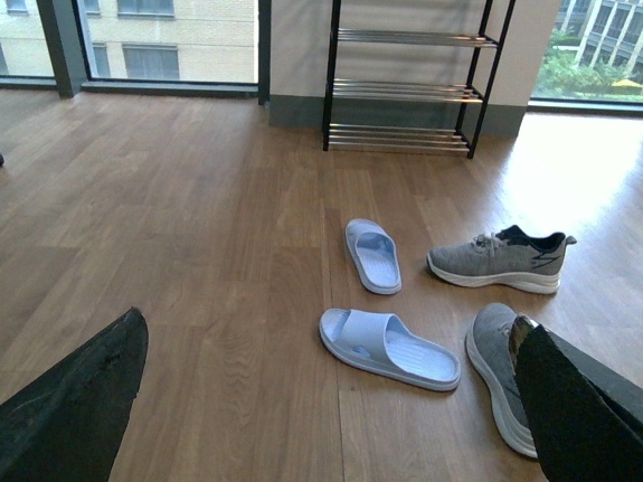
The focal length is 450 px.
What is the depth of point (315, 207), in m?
1.149
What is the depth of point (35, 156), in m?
1.438
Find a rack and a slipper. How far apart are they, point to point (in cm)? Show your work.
Rack: at (338, 134), depth ≈ 158.8 cm
Slipper: at (370, 341), depth ≈ 70.9 cm
Offset in the image plane ≈ 52.0 cm
Depth offset = 158.8 - 70.9 = 87.9 cm
Straight-line distance = √(offset in the image plane² + depth offset²) = √(52.0² + 87.9²) = 102.1 cm
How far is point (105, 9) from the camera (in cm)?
184.4
